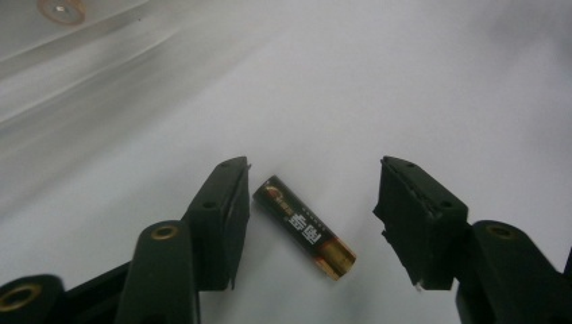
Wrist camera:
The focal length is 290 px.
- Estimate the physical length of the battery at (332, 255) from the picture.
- 5.0 cm.
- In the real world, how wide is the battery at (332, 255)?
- 1.3 cm.
